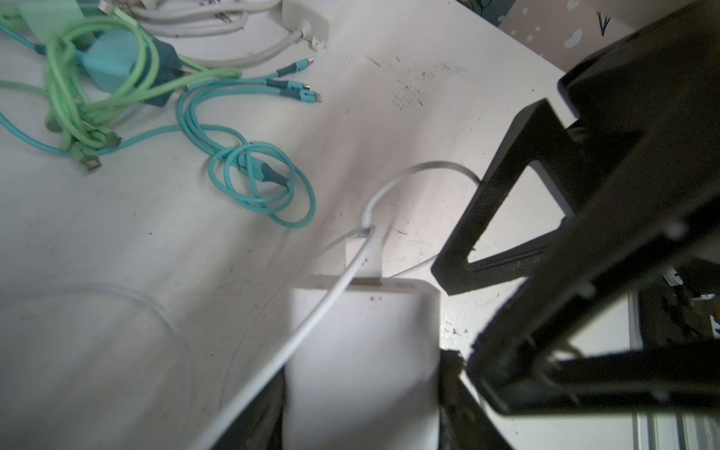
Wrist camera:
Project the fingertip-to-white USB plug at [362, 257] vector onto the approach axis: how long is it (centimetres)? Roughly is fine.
1

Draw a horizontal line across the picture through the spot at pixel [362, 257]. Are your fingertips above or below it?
below

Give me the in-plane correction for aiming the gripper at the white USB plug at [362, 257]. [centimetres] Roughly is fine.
right 0 and up 4

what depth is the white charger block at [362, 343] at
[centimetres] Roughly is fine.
7

